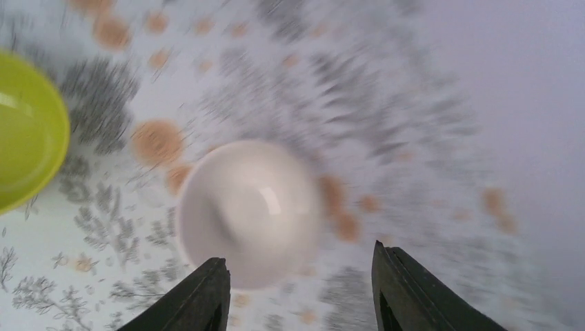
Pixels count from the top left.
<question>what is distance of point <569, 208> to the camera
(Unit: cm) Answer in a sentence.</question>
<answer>Measured from the camera, point <569, 208> is 36.7 cm away.</answer>
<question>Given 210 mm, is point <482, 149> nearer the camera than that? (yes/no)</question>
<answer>no</answer>
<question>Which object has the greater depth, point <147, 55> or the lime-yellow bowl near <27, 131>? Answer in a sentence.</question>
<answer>Of point <147, 55> and the lime-yellow bowl near <27, 131>, the one farther from the camera is point <147, 55>.</answer>
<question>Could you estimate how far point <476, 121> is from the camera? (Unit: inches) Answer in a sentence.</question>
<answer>The camera is separated from point <476, 121> by 16.4 in.</answer>
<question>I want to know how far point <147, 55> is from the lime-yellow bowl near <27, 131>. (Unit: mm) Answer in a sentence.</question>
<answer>Point <147, 55> and the lime-yellow bowl near <27, 131> are 111 mm apart.</answer>
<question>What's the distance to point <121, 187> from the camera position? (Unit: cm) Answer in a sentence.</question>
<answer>Point <121, 187> is at a depth of 24.5 cm.</answer>
